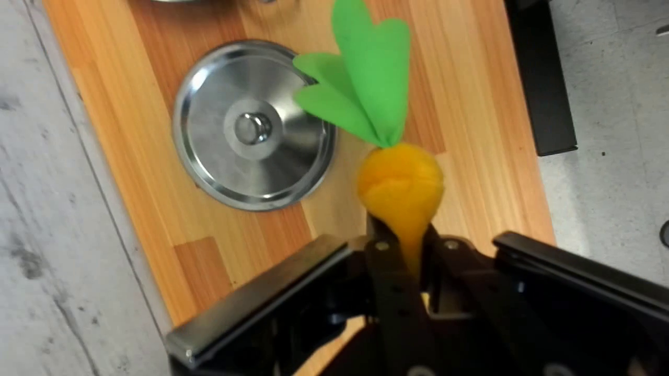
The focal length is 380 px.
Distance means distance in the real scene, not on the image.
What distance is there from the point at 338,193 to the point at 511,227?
0.105m

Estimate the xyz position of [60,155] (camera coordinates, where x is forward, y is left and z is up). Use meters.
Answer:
(0.216, 0.154, 0.019)

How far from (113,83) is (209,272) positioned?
0.436 feet

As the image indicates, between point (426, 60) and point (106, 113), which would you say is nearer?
point (426, 60)

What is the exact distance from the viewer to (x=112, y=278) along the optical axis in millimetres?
228

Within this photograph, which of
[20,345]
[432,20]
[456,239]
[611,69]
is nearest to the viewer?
[456,239]

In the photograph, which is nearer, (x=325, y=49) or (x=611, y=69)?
(x=325, y=49)

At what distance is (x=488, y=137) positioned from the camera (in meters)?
0.219

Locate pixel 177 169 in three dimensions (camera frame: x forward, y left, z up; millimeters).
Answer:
(243, 99, 13)

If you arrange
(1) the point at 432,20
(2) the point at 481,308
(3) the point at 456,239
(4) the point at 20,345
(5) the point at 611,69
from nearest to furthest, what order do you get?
(2) the point at 481,308, (3) the point at 456,239, (4) the point at 20,345, (1) the point at 432,20, (5) the point at 611,69

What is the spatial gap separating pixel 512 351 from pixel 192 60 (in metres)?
0.222

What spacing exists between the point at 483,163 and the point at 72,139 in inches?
9.47

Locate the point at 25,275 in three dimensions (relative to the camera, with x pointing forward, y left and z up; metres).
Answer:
(0.180, 0.145, -0.041)

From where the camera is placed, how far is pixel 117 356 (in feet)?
0.716

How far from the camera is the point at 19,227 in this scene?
18.3 centimetres

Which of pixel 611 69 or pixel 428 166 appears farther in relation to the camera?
pixel 611 69

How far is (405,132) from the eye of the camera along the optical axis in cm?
22.3

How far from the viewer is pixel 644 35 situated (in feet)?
2.489

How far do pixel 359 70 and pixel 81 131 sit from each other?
18.2 cm

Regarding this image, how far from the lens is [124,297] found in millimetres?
233

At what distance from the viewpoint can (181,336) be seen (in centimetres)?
8.5

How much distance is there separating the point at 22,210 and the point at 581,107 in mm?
921

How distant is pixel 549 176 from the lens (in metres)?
0.833
